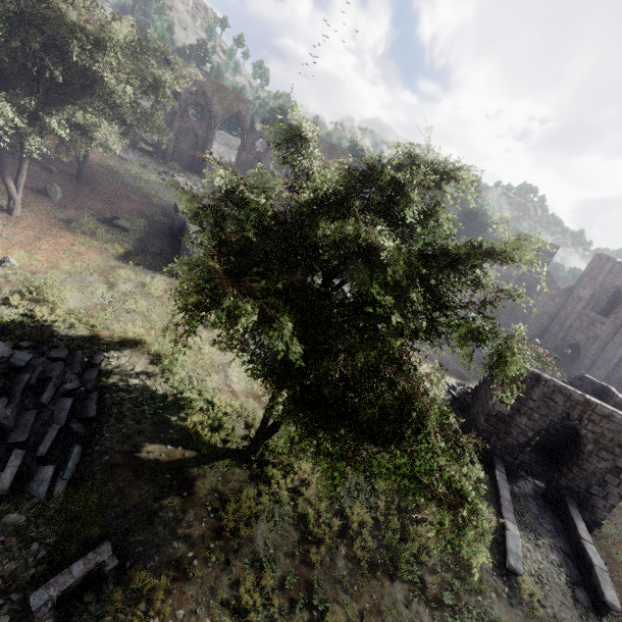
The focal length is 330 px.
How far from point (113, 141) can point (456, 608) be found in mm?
21238

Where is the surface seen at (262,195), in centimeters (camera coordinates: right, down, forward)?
(-101, -245, 684)

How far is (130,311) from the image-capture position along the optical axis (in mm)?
14000

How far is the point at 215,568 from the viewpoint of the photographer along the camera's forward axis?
7.63 m

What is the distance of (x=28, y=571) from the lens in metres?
6.43

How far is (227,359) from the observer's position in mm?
14300

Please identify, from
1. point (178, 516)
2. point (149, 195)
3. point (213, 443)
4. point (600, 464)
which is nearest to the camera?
point (178, 516)

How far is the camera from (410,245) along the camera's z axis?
6332mm

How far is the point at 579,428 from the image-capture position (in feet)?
46.1

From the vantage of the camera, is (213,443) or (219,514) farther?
(213,443)

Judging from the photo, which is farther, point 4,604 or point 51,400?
point 51,400

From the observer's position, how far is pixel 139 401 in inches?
407

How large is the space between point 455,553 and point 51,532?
11.0m

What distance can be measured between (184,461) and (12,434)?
3957 mm

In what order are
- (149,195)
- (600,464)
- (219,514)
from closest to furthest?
1. (219,514)
2. (600,464)
3. (149,195)

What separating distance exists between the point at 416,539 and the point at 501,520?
149 inches

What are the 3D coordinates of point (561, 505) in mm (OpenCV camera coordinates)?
(11301, 8734, 14643)

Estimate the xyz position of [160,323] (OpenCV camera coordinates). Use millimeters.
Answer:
(-6480, 526, 14236)

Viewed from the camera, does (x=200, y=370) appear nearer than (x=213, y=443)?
No

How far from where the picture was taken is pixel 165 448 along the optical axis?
947cm

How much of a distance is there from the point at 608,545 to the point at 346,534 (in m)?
14.0

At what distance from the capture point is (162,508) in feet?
26.7

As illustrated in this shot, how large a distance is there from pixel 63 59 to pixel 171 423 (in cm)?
1394
